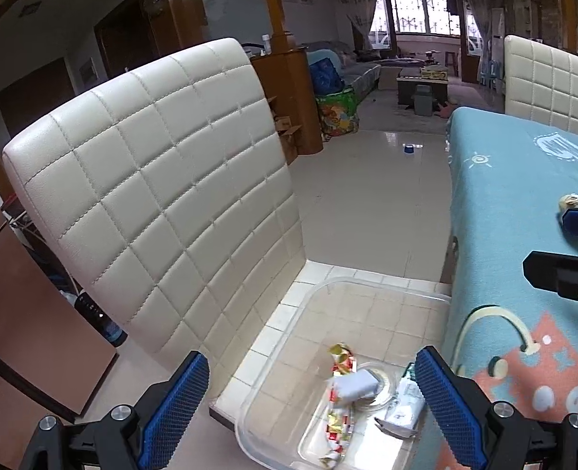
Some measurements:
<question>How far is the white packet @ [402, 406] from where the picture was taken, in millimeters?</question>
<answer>333 millimeters</answer>
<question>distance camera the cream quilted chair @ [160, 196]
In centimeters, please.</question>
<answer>33.6 centimeters</answer>
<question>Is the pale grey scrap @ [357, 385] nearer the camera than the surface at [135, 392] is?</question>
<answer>yep</answer>
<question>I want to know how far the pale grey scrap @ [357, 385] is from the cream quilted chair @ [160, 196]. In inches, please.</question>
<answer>14.8 inches</answer>
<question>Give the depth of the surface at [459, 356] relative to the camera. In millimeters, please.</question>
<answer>159 millimeters</answer>
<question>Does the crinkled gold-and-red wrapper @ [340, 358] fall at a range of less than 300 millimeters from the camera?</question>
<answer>nope</answer>
